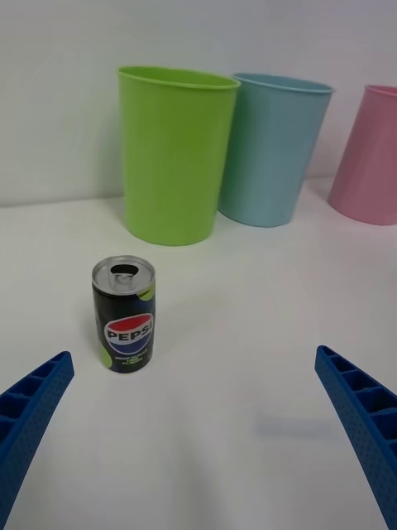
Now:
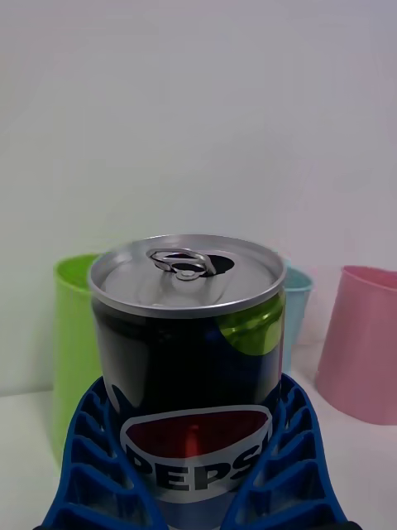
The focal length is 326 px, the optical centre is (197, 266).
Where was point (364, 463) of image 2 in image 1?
[358, 242]
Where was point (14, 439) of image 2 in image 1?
[97, 220]
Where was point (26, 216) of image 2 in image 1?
[79, 29]
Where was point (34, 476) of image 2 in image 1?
[118, 237]
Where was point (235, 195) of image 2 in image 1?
[267, 6]
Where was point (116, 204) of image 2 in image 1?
[155, 16]
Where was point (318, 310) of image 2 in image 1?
[338, 138]
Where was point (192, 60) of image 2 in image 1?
out of view
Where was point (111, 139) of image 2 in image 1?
out of view
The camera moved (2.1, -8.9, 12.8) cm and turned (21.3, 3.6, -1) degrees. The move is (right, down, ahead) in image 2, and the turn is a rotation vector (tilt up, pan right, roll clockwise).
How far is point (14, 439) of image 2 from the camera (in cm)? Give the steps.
Match in image 1: (97, 220)
Lens distortion: small
Corrected for the turn = (97, 220) rotated by (-21.3, -3.6, 1) degrees = (72, 341)
Shift in y = 341 - 439 = -98 px
Pixels from centre = 341 - 266 = 75 px
Depth = (focal length * move down - pixels from centre * move ahead) / shift = (326 * (-8.9) - 75 * 12.8) / (-98) = (-2901.4 - 960) / (-98) = -3861.4 / (-98) = 39.4 cm
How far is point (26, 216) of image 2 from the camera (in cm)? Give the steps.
Match in image 1: (79, 29)
Lens distortion: small
Corrected for the turn = (79, 29) rotated by (-21.3, -3.6, 1) degrees = (80, 176)
Shift in x = 80 - 26 = 54 px
Pixels from centre = 80 - 197 = -117 px
Depth = (focal length * move right - pixels from centre * move ahead) / shift = (326 * 2.1 - (-117) * 12.8) / 54 = (684.6 - (-1497.6)) / 54 = 2182.2 / 54 = 40.4 cm
